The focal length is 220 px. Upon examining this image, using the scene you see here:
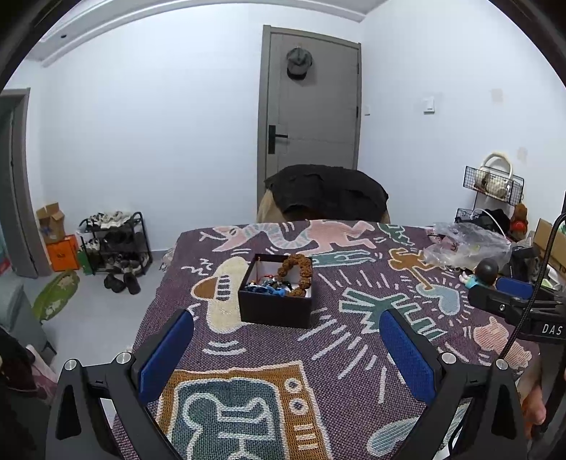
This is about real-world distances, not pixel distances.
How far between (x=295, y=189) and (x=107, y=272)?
1.872 meters

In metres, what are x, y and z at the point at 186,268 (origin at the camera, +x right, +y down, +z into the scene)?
(-0.207, 0.080, 0.440)

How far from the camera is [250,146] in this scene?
1.684 meters

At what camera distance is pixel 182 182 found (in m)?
1.656

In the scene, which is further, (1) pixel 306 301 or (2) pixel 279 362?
(1) pixel 306 301

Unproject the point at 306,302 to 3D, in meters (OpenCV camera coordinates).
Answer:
(0.032, 0.098, 0.288)

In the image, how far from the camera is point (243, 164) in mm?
1727

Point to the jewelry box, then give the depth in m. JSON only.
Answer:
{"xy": [273, 299], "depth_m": 0.292}

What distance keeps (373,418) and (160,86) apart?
2.083 m

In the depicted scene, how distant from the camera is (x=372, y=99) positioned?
151.6cm

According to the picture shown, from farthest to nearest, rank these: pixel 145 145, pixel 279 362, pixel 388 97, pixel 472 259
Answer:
pixel 145 145 > pixel 388 97 > pixel 472 259 > pixel 279 362

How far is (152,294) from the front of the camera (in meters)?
1.410

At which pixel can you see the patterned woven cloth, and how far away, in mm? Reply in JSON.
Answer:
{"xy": [337, 355], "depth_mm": 258}

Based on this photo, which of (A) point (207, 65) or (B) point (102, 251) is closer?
(A) point (207, 65)

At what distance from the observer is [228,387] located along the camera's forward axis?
8.00 inches

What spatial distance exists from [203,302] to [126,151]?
1771 millimetres

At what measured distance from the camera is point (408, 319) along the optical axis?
314mm

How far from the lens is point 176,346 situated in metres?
0.082

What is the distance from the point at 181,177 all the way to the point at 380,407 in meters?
1.850

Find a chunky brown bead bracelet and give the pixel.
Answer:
[296,274]
